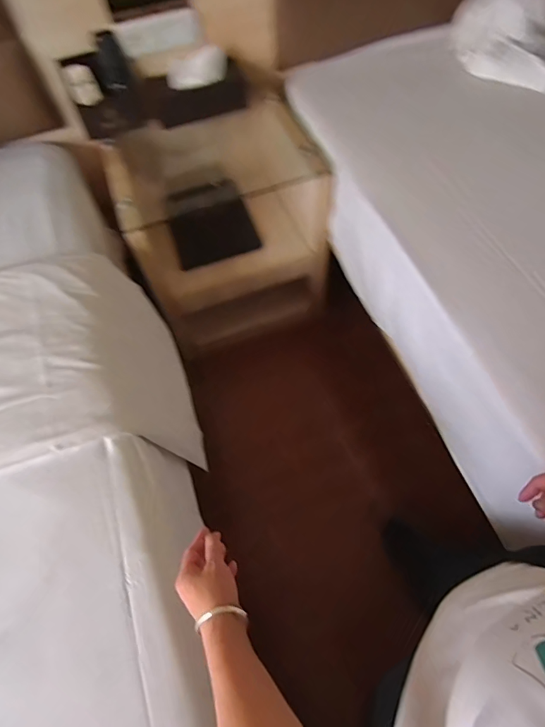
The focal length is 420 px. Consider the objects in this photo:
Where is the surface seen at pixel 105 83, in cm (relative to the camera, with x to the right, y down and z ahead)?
(-41.9, -70.0, 105.7)

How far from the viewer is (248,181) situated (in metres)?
1.39

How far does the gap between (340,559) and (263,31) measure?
1.38 m

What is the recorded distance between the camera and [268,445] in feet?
3.76

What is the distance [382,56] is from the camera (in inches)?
46.87

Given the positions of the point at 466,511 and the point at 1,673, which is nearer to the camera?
the point at 1,673

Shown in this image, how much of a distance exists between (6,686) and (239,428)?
27.79 inches

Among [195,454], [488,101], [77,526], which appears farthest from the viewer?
[488,101]

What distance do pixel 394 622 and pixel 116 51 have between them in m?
1.50

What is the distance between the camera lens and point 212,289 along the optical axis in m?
1.30

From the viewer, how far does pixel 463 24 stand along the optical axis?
45.37 inches

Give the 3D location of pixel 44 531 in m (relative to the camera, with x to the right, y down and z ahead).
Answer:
(-0.326, 0.240, 0.604)

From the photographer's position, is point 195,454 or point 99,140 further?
point 99,140

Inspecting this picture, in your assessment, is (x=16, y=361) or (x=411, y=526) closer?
(x=16, y=361)

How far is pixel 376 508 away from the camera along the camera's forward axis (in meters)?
1.09

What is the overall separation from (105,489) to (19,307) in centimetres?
40.9

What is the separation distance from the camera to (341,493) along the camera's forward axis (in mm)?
1111

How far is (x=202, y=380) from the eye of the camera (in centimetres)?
113.8

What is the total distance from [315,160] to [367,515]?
0.90 meters

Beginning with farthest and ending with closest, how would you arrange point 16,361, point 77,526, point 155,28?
point 155,28
point 16,361
point 77,526

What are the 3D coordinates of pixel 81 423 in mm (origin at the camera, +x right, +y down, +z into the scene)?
(-306, 96, 674)

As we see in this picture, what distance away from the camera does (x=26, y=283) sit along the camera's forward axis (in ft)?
2.71

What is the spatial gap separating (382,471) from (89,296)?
82.9 cm
